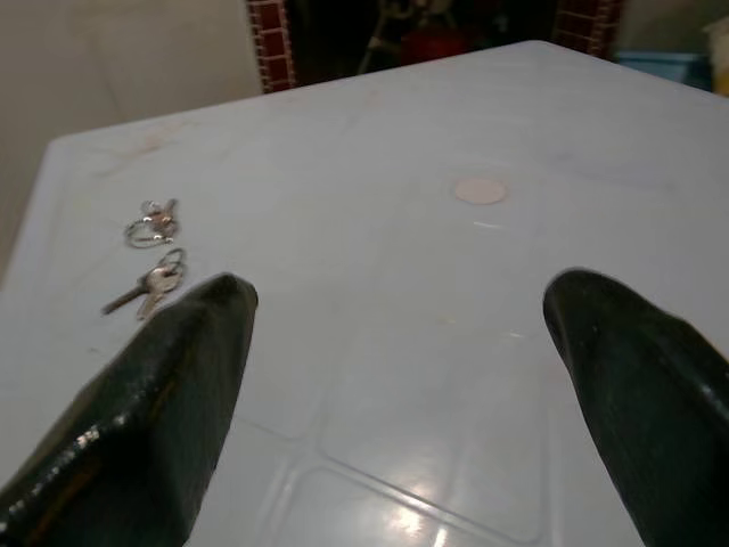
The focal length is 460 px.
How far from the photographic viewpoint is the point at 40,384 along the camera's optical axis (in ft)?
0.87

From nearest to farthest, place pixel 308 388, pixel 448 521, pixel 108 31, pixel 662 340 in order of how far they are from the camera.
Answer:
pixel 662 340 < pixel 448 521 < pixel 308 388 < pixel 108 31

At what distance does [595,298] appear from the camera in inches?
3.32

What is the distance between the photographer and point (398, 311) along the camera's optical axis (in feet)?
0.97

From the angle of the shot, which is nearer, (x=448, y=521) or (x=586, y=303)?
(x=586, y=303)

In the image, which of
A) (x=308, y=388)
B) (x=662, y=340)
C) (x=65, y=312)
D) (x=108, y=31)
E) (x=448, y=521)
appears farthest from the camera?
(x=108, y=31)

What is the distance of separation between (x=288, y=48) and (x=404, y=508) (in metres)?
0.92

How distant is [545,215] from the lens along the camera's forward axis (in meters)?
0.37

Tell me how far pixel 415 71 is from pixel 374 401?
25.80 inches

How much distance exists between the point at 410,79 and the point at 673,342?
721mm

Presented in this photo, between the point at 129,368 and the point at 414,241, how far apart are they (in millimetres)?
302

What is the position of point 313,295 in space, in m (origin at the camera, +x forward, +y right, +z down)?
(0.312, -0.034, 0.021)

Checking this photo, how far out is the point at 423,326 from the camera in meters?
0.28

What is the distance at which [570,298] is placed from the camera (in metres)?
0.09

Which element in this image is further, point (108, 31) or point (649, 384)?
point (108, 31)

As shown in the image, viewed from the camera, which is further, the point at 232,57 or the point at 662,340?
the point at 232,57

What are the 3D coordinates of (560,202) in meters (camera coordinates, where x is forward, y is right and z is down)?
(0.384, 0.162, -0.051)

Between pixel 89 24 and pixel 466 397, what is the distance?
963 millimetres

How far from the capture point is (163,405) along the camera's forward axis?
60 millimetres

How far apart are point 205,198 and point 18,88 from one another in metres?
0.71

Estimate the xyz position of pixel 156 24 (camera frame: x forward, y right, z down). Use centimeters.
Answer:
(87.1, -38.9, -44.9)

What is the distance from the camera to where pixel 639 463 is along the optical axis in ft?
0.24

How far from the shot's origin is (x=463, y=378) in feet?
0.83
